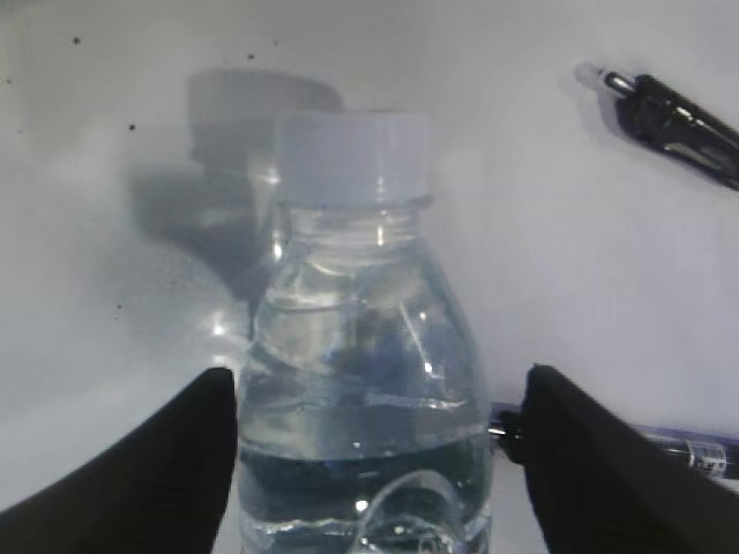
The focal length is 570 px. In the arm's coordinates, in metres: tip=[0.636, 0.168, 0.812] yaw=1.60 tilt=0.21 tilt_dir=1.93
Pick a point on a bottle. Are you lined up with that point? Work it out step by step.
Bottle: pixel (365, 404)
Where the gripper would land: (356, 345)
Offset right in the picture: about 0.002 m
Offset up in the picture: about -0.014 m
Picture right, in the arm's axes = (cos(yaw), sin(yaw)) = (cos(1.60), sin(1.60)) = (-0.029, 1.000)
Picture up, in the arm's axes = (-sin(yaw), cos(yaw)) = (-1.000, -0.029)
Move = offset right * picture right + offset up * picture up = 0.002 * (-0.029, 1.000) + (-0.014) * (-1.000, -0.029) = (0.014, 0.002) m
Target = tip + move = (0.636, 0.168) + (0.014, 0.002) = (0.650, 0.170) m
Distance to move = sqrt(0.014^2 + 0.002^2) = 0.014 m
Lined up (within 0.02 m)? 0.014 < 0.02, so yes
